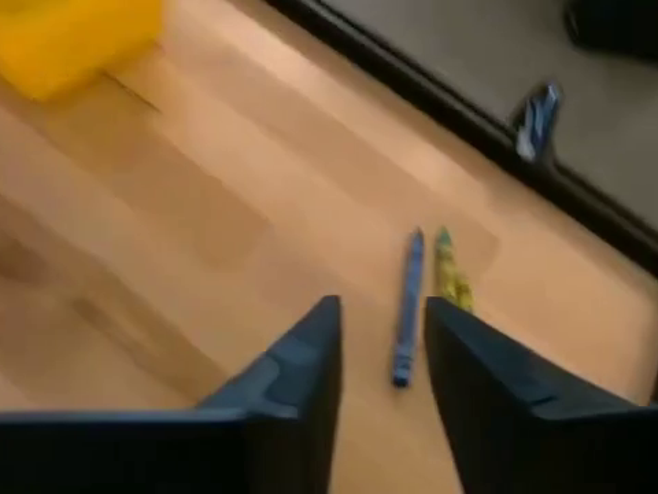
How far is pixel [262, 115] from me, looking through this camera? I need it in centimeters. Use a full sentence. Seen from the camera, pixel [262, 115] lies at a depth of 28.2 cm.
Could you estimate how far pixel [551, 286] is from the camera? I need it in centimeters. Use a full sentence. In this image, the depth of pixel [551, 286] is roughly 27.2 cm.
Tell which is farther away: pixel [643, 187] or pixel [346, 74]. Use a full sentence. Between pixel [643, 187] and pixel [346, 74], the greater distance from the camera belongs to pixel [643, 187].
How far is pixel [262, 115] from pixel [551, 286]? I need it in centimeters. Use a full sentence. Taking depth into account, pixel [262, 115] and pixel [551, 286] are 21.0 cm apart.
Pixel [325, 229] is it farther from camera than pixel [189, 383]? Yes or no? Yes
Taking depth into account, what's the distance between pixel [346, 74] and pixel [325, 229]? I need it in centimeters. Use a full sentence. The distance of pixel [346, 74] from pixel [325, 229] is about 12.6 cm.
